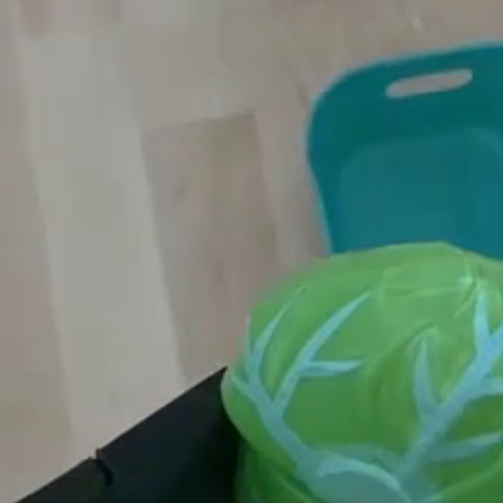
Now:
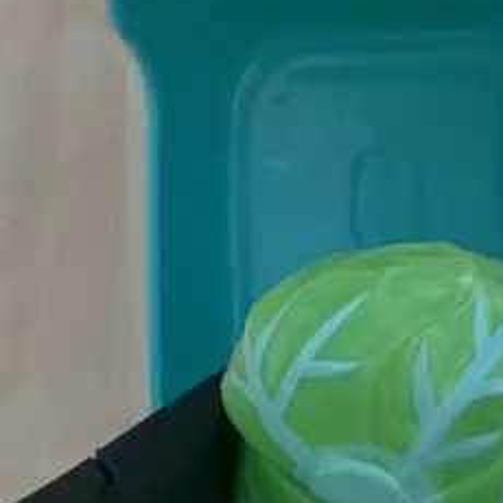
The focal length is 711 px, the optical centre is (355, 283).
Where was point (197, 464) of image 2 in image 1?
on the gripper
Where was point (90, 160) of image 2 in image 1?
[255, 238]
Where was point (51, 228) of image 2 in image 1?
[238, 283]
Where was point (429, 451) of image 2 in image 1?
moved
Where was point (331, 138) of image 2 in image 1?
[398, 202]
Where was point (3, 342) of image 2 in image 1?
[220, 357]
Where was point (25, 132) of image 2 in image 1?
[212, 228]
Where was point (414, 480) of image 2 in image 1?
moved
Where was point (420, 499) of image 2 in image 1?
moved
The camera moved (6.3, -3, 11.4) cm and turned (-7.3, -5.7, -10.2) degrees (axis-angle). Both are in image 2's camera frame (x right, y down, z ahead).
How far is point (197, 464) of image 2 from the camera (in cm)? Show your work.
Match in image 1: it moves with the camera, so can't triangulate
Estimated depth ≈ 7.7 cm
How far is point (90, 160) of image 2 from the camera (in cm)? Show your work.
Match in image 1: (255, 238)
Lens distortion: small
Without the rotation = (255, 238) rotated by (7.3, 5.7, 10.2) degrees = (343, 136)
Disparity in x = 343 - 90 = 253 px
Pixels from centre = 343 - 355 = -12 px
Depth = (focal length × move right - pixels from centre × move ahead) / disparity = (711 × 6.3 - (-12) × 11.4) / 253 = (4479.3 - (-136.8)) / 253 = 4616.1 / 253 = 18.2 cm
